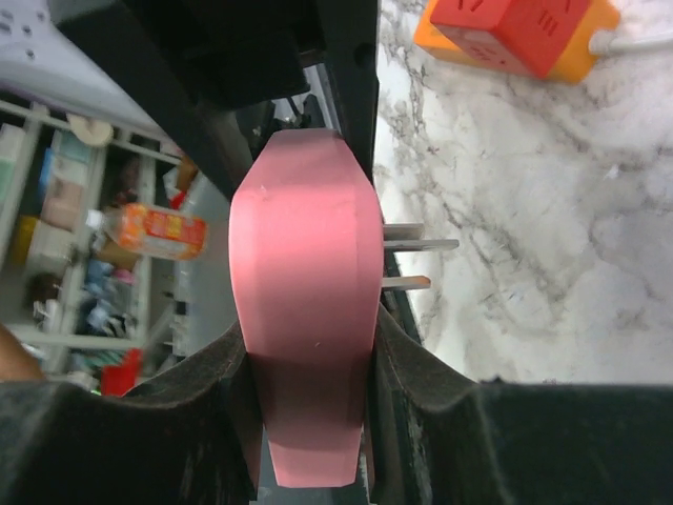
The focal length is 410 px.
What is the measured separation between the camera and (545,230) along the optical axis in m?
0.269

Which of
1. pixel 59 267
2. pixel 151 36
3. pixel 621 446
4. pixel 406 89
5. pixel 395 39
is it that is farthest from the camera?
pixel 59 267

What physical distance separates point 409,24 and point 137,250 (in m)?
0.604

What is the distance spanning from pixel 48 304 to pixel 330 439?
88.21 inches

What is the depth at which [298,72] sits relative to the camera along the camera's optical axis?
0.570 feet

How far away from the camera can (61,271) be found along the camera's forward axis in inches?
81.91

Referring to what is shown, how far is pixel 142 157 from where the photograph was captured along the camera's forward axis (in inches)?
108.25

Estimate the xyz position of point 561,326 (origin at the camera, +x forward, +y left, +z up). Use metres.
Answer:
(0.249, -0.135, -0.043)

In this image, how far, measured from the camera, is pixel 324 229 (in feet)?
0.266

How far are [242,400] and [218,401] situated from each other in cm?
1.9

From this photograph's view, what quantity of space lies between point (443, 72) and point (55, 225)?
2341 mm

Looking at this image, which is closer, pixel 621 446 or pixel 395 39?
pixel 621 446

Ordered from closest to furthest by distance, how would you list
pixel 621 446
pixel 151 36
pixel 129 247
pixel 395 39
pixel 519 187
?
pixel 621 446 → pixel 151 36 → pixel 519 187 → pixel 395 39 → pixel 129 247

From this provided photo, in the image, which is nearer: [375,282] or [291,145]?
[375,282]

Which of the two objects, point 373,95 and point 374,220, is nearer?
point 374,220

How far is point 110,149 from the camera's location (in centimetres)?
261.6

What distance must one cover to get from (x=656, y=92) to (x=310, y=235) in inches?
10.04

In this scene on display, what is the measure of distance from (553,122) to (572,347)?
0.150 m

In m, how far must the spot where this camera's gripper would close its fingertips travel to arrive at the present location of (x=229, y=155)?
0.068

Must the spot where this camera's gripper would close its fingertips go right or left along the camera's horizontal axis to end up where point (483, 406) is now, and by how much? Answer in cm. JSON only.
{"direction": "right", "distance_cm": 2.0}

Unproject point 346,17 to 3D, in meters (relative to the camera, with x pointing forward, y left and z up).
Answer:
(0.125, -0.002, 0.073)

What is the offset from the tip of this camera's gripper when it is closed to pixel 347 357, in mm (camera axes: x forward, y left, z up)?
(-52, -8, -4)

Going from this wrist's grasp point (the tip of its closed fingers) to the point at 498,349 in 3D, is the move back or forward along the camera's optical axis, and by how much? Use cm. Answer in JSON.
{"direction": "forward", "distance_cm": 13.0}

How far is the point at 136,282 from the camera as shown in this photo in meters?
2.117

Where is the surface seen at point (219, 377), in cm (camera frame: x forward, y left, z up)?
(8.3, 2.4, -2.5)

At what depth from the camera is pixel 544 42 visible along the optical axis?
0.778 ft

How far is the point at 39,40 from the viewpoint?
33.5 centimetres
